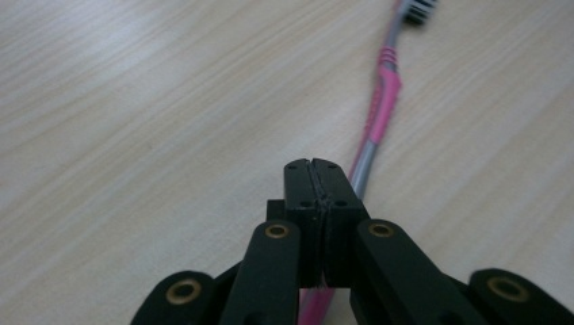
What's the distance to the spot at (198, 270) from the camera position?
approx. 0.110m

Estimate how far from the lens the toothbrush at (383, 102) is.
approx. 0.129m

Find the distance between the spot at (467, 275) and the camera.
approx. 0.104m

what depth is the spot at (301, 53) at
approx. 0.146m

Now find how far the spot at (148, 195) is from the spot at (198, 270).
approx. 0.038m

Tell me how far into the scene the spot at (198, 29) sits, measured from the camera.
approx. 0.156m

What's the range from the camera to the spot at (148, 195)?
approx. 0.122m

Now find how far the toothbrush at (383, 102) is from the spot at (554, 192).
approx. 0.074m

